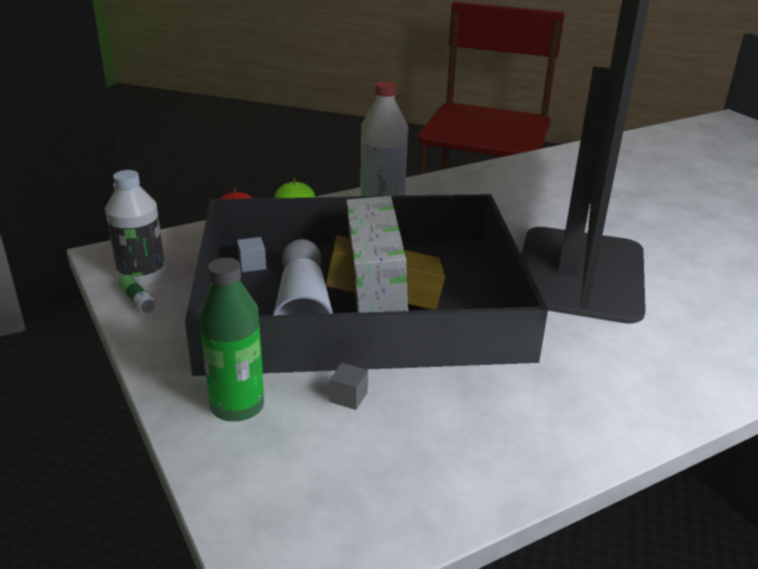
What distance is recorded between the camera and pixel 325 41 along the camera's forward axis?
163.07 inches

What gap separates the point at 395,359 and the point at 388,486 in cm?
18.1

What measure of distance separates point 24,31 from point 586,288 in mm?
1999

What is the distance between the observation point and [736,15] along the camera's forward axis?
3.472m

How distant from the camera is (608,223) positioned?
1.215 meters

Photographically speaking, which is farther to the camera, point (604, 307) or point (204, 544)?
point (604, 307)

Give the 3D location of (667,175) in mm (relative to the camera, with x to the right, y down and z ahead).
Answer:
(512, -193, 1376)

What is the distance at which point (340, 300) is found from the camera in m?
1.006

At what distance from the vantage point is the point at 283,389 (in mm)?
857

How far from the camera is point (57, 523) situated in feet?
6.115

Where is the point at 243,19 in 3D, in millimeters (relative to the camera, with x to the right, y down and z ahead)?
(-736, -1444, 4226)

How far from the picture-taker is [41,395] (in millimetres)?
2253

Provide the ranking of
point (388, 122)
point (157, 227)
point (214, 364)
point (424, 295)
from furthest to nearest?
point (388, 122)
point (157, 227)
point (424, 295)
point (214, 364)

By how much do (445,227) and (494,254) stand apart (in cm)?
9.1

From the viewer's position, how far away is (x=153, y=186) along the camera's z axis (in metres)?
3.468

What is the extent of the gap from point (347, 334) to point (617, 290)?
39.2 centimetres

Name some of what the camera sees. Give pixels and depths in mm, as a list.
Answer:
- box [377, 255]: 905 mm

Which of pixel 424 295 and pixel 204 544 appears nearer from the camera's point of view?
pixel 204 544
